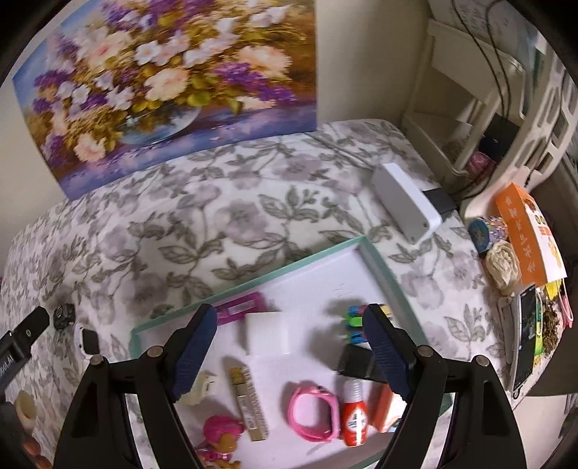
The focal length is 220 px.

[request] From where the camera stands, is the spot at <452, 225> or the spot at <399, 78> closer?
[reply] spot at <452, 225>
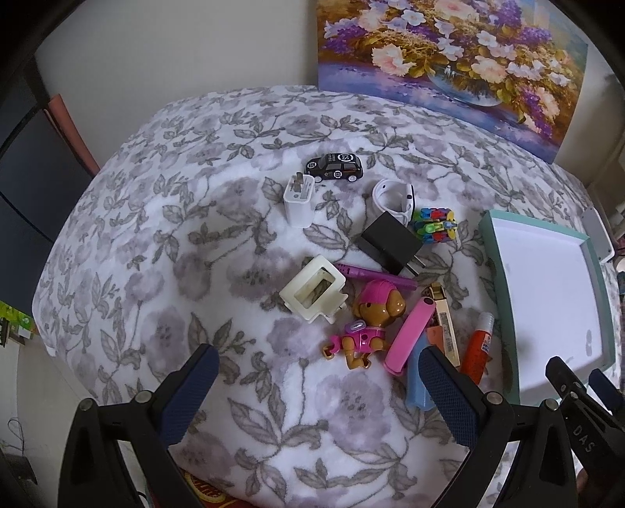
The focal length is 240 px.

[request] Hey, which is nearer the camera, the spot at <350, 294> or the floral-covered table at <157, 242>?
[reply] spot at <350, 294>
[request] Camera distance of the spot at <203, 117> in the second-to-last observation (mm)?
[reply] 302
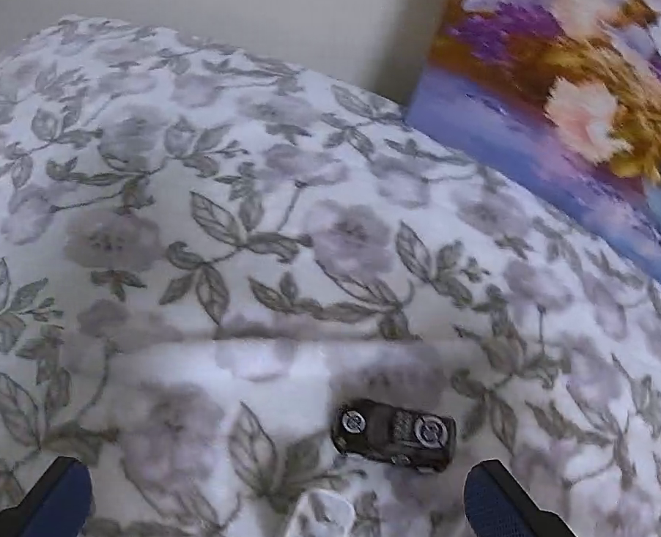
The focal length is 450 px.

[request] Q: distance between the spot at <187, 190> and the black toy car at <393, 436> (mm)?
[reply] 227
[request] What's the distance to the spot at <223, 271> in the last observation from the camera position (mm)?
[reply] 290
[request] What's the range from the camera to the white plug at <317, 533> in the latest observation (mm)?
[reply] 177
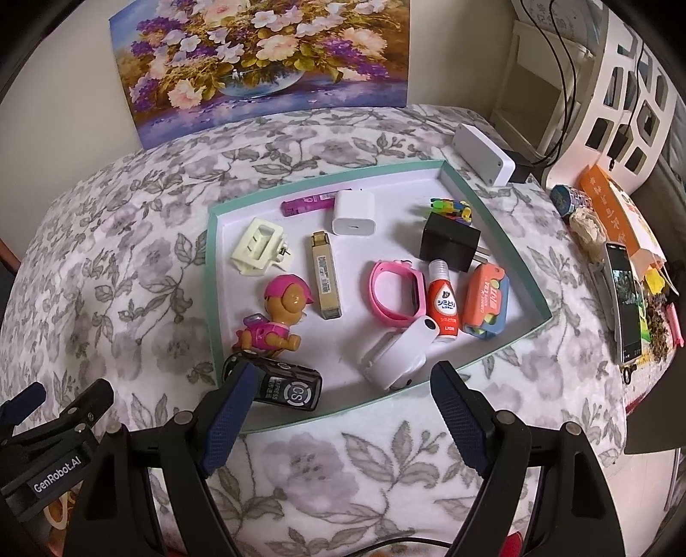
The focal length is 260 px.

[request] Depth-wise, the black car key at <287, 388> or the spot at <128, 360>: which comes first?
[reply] black car key at <287, 388>
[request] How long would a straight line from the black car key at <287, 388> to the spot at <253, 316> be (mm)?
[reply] 62
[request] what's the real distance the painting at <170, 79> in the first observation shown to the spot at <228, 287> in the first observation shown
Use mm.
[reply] 324
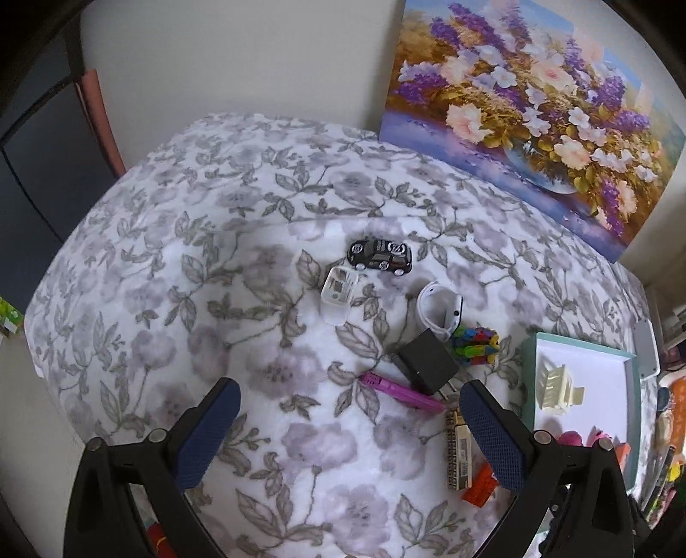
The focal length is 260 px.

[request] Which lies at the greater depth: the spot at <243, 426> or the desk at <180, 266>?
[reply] desk at <180, 266>
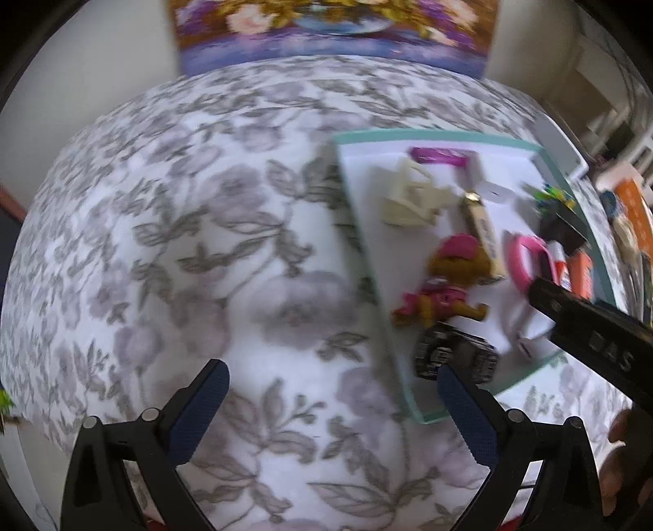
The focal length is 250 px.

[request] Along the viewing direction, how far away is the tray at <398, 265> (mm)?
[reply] 183
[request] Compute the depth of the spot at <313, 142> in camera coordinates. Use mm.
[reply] 223
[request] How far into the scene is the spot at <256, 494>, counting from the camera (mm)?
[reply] 133
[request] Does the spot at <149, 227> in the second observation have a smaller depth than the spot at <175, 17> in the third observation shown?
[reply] yes
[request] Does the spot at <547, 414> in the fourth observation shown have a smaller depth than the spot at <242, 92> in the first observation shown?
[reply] yes
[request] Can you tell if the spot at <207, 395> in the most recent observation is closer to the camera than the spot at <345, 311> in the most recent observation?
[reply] yes
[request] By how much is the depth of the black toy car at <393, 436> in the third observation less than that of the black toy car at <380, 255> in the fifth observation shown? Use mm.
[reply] 52
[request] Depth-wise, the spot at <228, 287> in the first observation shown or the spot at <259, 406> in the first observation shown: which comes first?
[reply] spot at <259, 406> in the first observation shown
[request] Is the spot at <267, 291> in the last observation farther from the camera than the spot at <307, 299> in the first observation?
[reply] no
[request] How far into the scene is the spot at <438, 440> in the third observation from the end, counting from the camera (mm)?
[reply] 176
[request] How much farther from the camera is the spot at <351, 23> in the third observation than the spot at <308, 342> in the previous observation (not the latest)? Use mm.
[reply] 176
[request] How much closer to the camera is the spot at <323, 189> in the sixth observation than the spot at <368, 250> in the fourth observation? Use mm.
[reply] 49
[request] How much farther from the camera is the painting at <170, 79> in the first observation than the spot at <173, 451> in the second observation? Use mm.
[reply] 71
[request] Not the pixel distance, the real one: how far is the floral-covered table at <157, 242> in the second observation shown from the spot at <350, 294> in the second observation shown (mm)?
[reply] 250
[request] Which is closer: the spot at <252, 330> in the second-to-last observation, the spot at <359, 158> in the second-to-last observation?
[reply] spot at <252, 330> in the second-to-last observation
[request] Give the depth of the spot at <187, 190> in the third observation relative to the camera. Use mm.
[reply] 324
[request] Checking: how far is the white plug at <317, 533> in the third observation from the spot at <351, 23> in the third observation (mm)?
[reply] 453
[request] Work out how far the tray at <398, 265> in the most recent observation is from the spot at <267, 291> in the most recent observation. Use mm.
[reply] 99
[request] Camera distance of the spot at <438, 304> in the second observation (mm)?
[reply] 195
